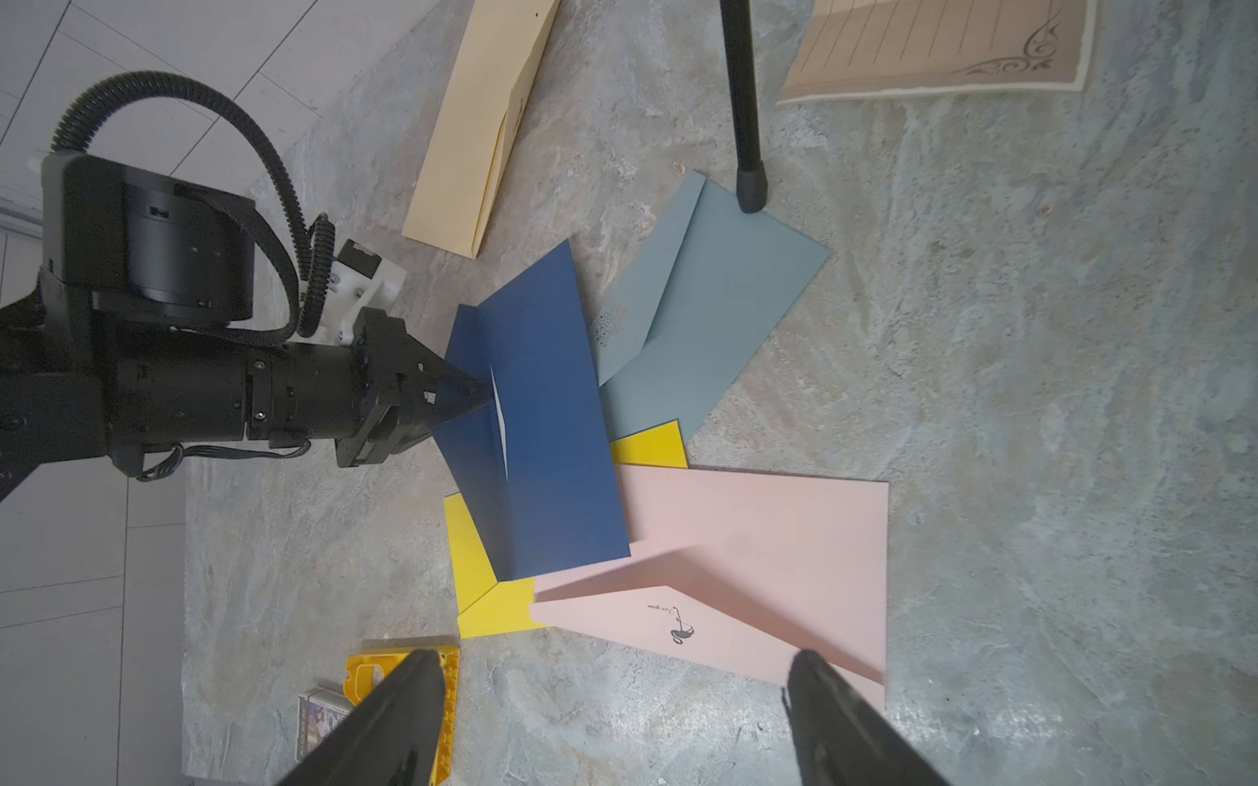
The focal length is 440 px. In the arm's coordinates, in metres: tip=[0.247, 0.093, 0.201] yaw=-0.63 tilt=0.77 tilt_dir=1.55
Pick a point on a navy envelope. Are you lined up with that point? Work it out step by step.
Navy envelope: at (526, 451)
Spot straight below the gripper: (767, 554)
Gap right in the image ≈ -0.178 m
Gap up in the image ≈ 0.062 m
Image right, in the arm's axes = (cos(yaw), sin(yaw)) = (cos(-0.63), sin(-0.63)) = (0.808, -0.589)
Image up, in the arm's axes = (-sin(yaw), cos(yaw)) = (0.589, 0.808)
Move = gap right × image right + gap up × image up = -0.178 × (0.808, -0.589) + 0.062 × (0.589, 0.808) = (-0.107, 0.155) m
New position = tip + move = (0.247, 0.093) + (-0.107, 0.155) = (0.140, 0.248) m
Distance to move = √((-0.107)² + 0.155²) = 0.188 m
Lined up (within 0.02 m)? 0.188 ≥ 0.02, so no
